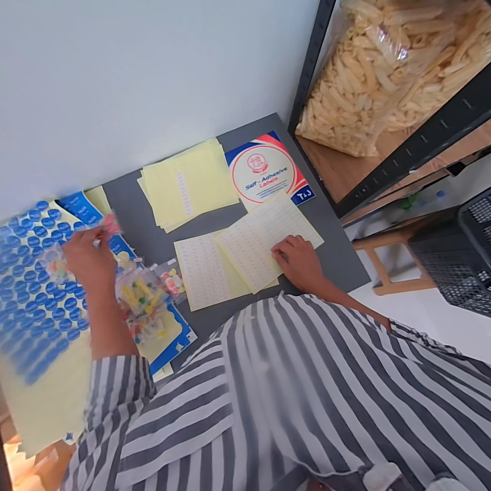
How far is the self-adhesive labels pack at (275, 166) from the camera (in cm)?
55.7
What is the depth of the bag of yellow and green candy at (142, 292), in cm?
48.5
